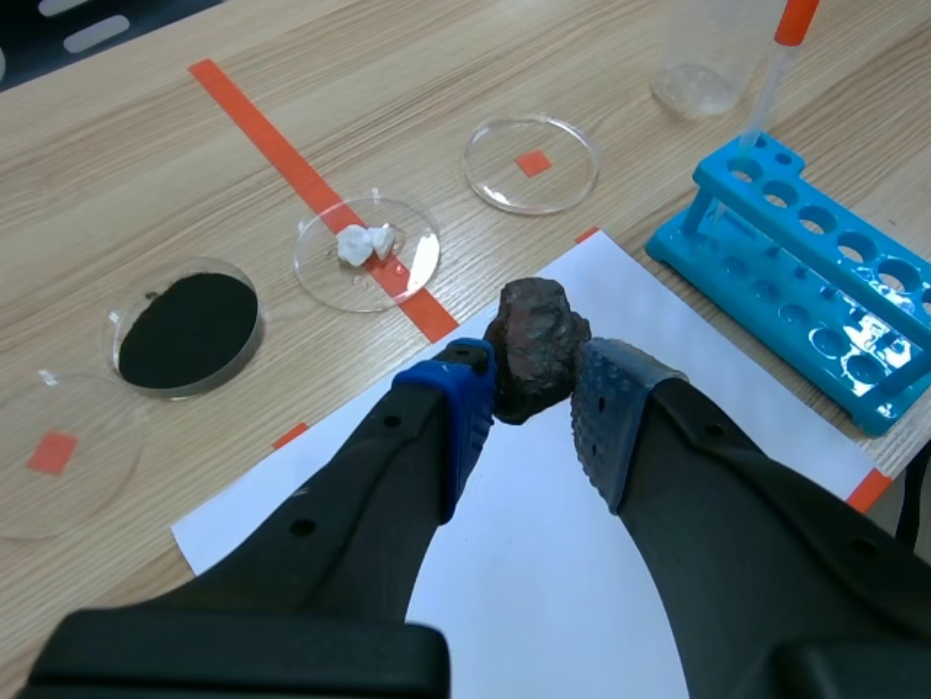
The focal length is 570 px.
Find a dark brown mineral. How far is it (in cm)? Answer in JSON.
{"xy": [534, 334], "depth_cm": 13.3}
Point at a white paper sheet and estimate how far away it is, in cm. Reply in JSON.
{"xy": [534, 583], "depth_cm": 26.5}
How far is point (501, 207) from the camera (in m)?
0.375
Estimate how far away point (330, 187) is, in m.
0.384
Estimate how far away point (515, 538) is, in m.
0.274
